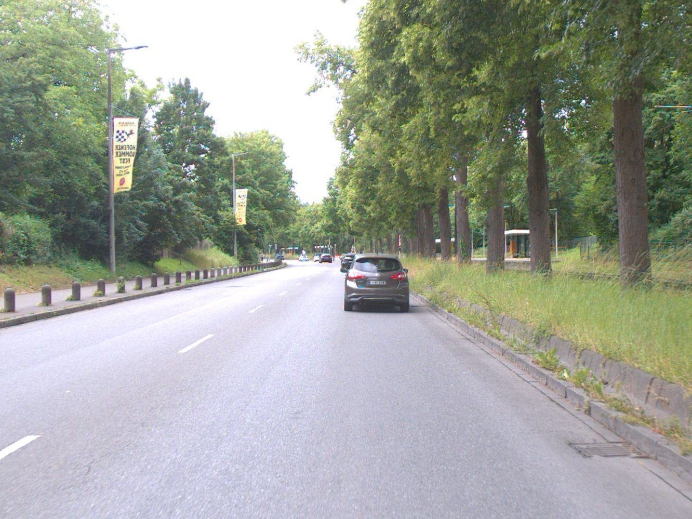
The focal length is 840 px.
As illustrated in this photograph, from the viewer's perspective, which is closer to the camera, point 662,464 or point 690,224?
point 662,464

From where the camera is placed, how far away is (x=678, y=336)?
811 cm

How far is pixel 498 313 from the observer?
14.5 m

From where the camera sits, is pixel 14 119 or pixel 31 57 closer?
pixel 14 119

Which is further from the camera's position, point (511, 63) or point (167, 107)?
point (167, 107)

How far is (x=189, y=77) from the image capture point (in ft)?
216

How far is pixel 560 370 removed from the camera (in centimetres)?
1014

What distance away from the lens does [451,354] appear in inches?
508

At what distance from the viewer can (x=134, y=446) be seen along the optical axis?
21.8 ft

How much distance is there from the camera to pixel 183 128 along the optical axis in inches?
2534

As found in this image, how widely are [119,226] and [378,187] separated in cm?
1357

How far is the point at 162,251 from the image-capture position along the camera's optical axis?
2402 inches

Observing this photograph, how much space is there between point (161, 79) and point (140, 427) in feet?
204

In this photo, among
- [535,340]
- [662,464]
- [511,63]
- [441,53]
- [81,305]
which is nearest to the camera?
[662,464]

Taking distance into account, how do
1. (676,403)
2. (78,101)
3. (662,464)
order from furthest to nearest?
1. (78,101)
2. (676,403)
3. (662,464)

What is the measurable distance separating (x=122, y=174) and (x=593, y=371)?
36.5 meters

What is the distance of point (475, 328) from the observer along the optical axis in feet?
53.1

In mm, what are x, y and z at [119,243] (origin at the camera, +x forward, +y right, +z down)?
(43973, -11770, -775)

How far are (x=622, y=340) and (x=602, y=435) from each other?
7.46 feet

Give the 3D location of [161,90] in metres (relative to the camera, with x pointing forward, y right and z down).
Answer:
(66.43, -14.47, -12.68)

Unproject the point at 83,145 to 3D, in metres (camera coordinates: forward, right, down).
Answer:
(40.65, -12.58, -5.20)

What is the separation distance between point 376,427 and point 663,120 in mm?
48270

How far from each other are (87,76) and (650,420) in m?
39.1
